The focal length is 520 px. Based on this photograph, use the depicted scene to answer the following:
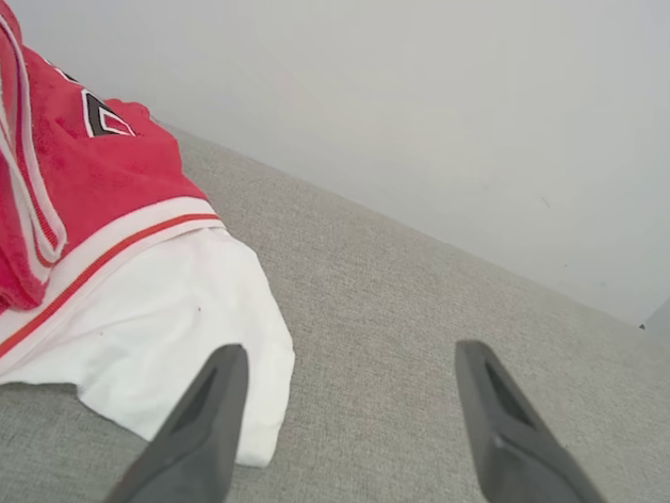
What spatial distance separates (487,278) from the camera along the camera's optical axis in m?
0.392

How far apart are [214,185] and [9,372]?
0.189 m

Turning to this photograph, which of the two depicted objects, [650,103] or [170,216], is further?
[650,103]

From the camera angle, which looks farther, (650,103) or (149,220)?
(650,103)

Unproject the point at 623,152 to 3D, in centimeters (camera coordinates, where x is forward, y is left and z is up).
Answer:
(58.2, -32.8, 11.2)

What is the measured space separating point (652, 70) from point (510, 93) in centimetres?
14.8

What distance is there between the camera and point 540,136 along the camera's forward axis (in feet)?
1.878

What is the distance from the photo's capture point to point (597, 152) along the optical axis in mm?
583

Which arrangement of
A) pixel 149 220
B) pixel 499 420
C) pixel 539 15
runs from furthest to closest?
pixel 539 15 > pixel 149 220 > pixel 499 420

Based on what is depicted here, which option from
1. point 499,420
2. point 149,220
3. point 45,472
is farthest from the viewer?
point 149,220

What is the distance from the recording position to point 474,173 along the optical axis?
1.965 feet

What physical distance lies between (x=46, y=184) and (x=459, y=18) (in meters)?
0.420

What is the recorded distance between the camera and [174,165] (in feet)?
0.937

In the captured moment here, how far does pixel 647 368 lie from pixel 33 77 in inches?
16.86

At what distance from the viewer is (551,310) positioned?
0.389 meters

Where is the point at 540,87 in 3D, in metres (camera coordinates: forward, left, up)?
(0.542, -0.215, 0.171)

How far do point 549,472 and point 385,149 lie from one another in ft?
1.752

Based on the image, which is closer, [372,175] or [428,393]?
[428,393]

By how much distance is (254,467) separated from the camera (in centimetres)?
20.2

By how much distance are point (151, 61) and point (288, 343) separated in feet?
1.330

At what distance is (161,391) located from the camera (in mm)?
204

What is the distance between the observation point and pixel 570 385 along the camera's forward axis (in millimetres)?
320

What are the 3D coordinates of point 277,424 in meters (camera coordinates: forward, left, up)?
(0.208, 0.023, -0.069)
